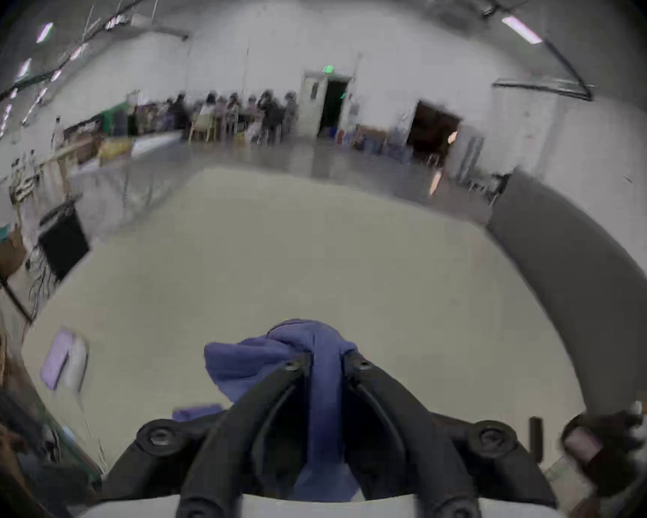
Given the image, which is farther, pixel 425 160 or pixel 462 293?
pixel 425 160

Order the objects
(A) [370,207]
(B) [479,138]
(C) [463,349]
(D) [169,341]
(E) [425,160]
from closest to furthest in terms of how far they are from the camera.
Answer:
(D) [169,341] < (C) [463,349] < (A) [370,207] < (B) [479,138] < (E) [425,160]

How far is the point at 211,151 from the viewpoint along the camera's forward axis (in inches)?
146.15

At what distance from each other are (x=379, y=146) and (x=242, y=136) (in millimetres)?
3777

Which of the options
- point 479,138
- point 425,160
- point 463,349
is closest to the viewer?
point 463,349

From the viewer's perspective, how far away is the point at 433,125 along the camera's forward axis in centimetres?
562.5

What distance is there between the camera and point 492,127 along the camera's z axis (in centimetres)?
478.8

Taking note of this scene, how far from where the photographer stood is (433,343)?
501mm

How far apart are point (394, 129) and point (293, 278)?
690.3cm

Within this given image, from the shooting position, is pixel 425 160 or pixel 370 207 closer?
pixel 370 207

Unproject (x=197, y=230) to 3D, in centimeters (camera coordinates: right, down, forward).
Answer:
(-46.9, -10.4, 70.7)

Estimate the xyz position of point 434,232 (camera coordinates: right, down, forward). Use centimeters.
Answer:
(59.4, -14.0, 104.2)

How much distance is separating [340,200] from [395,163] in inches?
215.16

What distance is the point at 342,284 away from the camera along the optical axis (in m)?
0.626

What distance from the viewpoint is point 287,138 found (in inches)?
186.93

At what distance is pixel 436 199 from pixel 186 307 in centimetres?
426.4

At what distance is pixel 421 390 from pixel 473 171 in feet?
23.030

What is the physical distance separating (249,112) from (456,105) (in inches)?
240.58

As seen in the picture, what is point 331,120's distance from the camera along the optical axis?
19.657ft

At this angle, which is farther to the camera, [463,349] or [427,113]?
[427,113]

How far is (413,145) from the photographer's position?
6263 mm

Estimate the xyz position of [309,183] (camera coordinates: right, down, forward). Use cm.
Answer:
(-8.4, -47.0, 127.3)

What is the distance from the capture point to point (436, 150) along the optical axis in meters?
6.153
